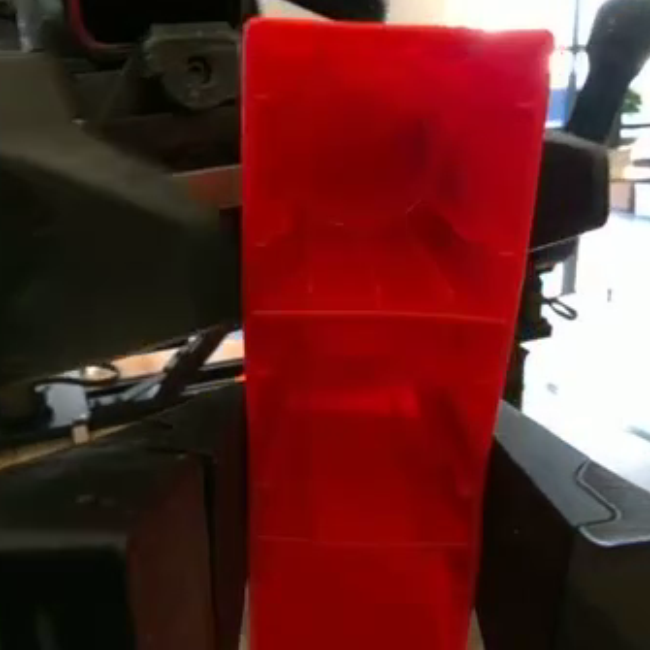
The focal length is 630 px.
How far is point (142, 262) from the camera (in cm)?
8.6
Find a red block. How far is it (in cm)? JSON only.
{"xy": [394, 109], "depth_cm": 7.1}
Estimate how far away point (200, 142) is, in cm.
14.6
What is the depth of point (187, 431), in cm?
7.8
